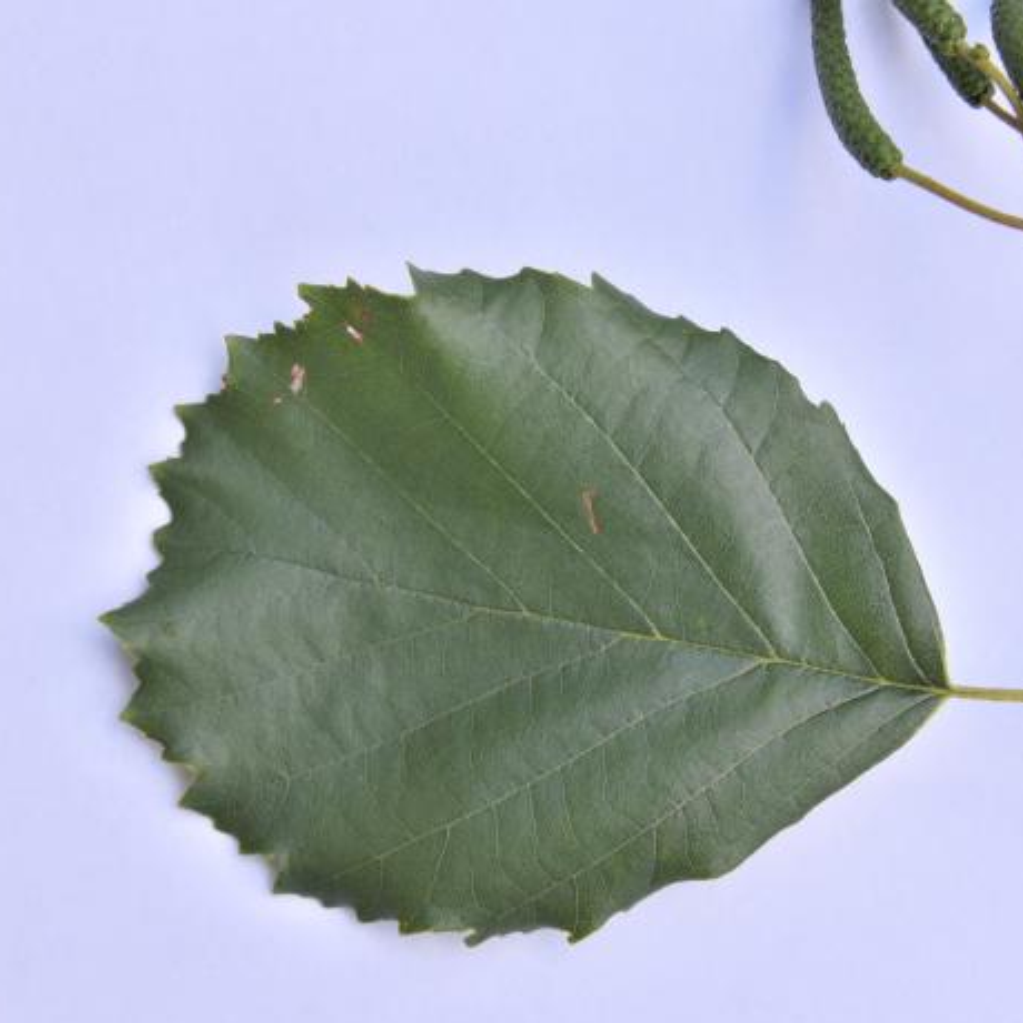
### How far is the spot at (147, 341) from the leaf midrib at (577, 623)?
1.7 inches

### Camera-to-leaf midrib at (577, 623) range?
7.9 inches

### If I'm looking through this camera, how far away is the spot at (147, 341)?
7.9 inches

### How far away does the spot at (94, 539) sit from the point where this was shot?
7.8 inches

